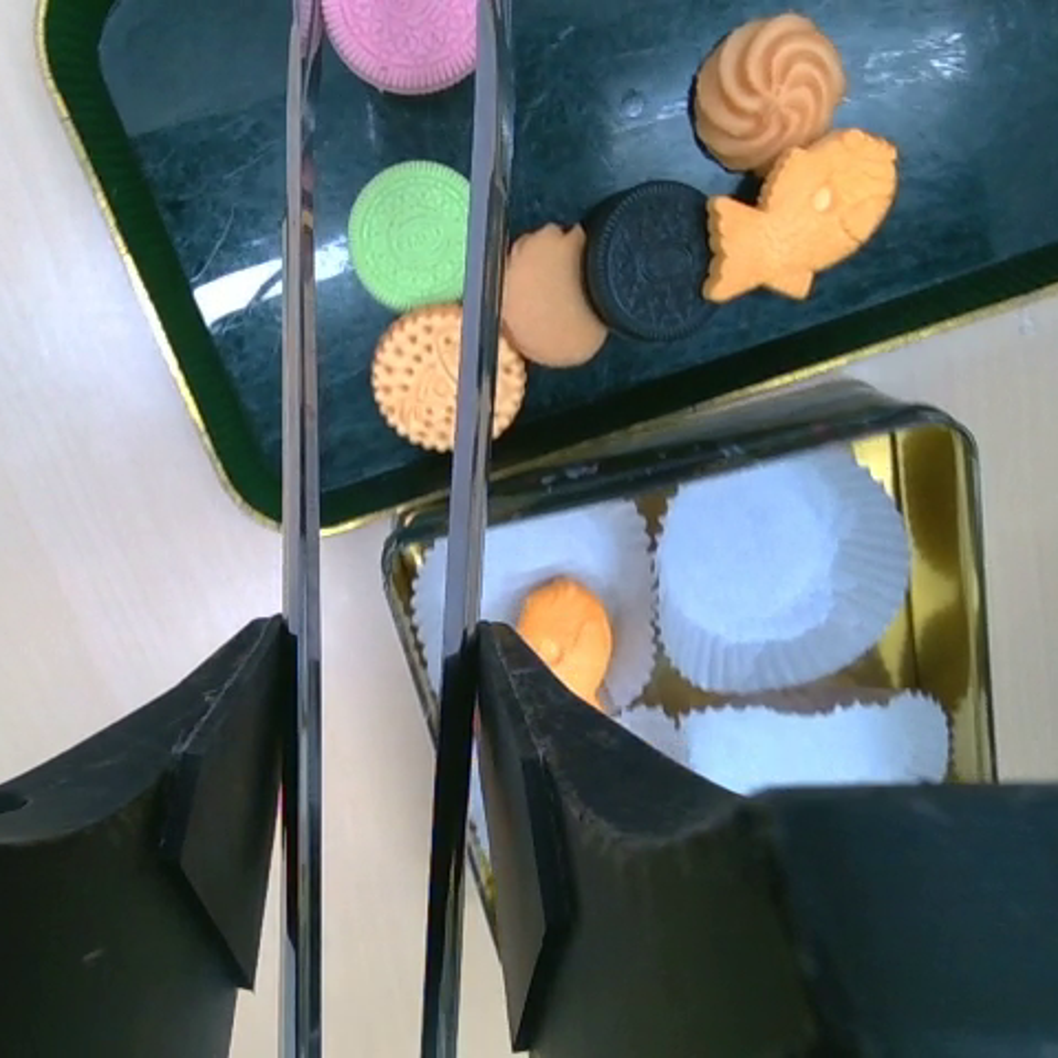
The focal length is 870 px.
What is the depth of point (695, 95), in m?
0.252
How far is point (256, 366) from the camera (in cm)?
28.6
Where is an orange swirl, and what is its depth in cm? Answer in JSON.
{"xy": [770, 87], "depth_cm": 23.8}
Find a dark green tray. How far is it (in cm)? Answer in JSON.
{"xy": [990, 93], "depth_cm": 25.0}
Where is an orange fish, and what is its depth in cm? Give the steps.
Location: (829, 192)
Opposite edges: (705, 279), (895, 163)
Size in the image = sqrt((895 - 705)**2 + (279 - 163)**2) = 223 px
Physical size ~ 6.0 cm
Distance = focal length * physical size / size in the image = 870 * 6.0 / 223 = 23.4 cm
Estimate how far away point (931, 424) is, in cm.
23.4
